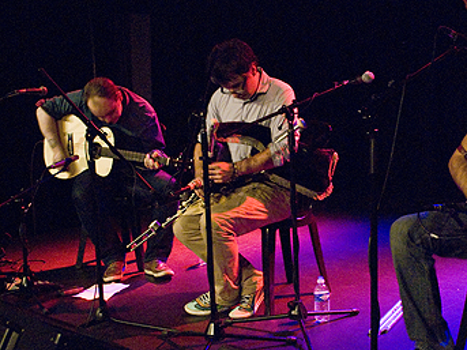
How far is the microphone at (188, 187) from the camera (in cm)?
322.4
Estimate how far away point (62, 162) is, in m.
3.986
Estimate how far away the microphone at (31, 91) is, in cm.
308.6
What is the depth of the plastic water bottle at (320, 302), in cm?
326.0
